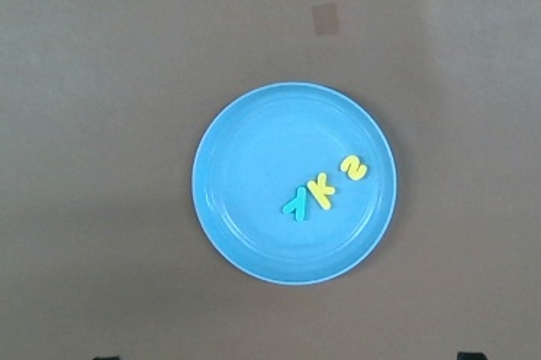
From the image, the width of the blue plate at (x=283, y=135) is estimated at 195 mm.
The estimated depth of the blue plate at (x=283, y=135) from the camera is 557 mm.
